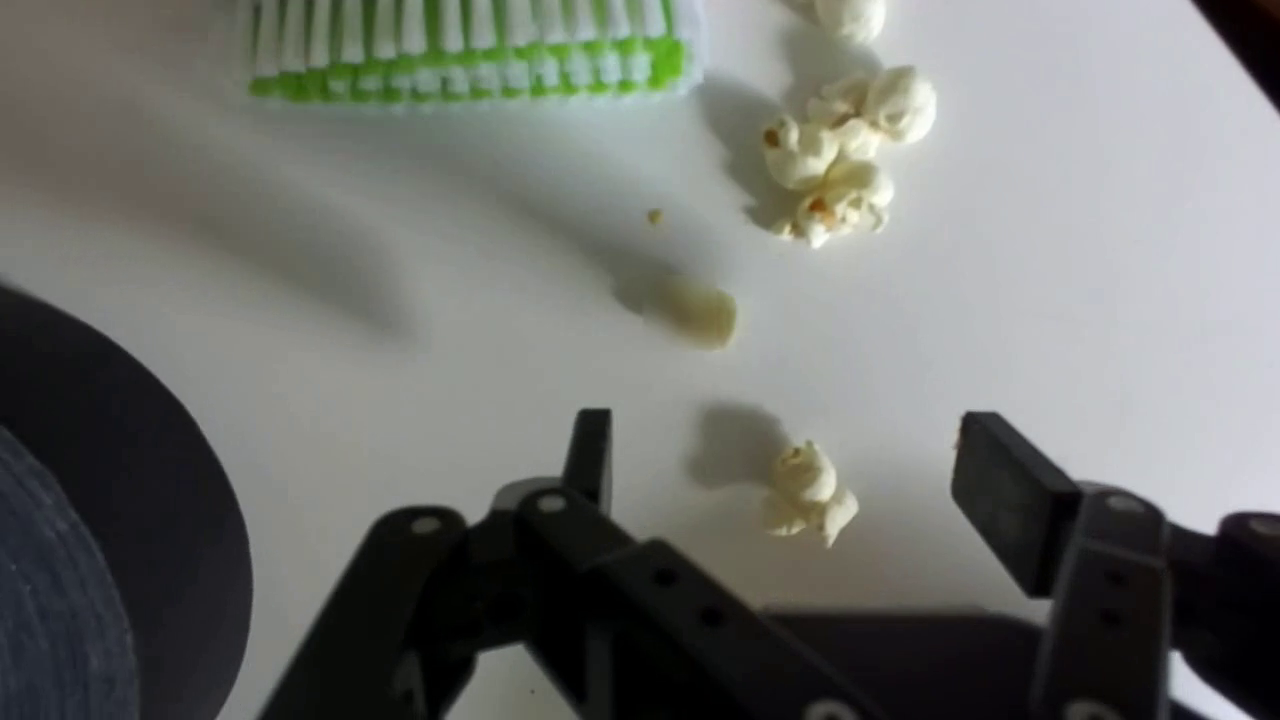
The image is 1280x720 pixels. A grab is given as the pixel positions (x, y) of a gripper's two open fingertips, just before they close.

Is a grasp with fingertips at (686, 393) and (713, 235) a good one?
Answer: Yes

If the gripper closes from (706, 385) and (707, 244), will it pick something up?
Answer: Yes

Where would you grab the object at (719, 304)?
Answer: [[691, 189], [716, 433]]

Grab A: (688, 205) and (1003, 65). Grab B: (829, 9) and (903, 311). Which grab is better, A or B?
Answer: A

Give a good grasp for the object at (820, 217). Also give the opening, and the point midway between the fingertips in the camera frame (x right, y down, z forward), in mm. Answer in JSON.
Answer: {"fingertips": [[729, 179], [961, 141]], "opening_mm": 57, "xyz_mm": [49, -49, 179]}

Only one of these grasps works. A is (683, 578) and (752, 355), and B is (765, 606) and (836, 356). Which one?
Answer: B

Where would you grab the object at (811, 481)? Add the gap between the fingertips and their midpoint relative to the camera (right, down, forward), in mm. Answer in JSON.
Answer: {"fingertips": [[732, 545], [868, 441]], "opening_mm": 45, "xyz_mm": [41, 34, 192]}

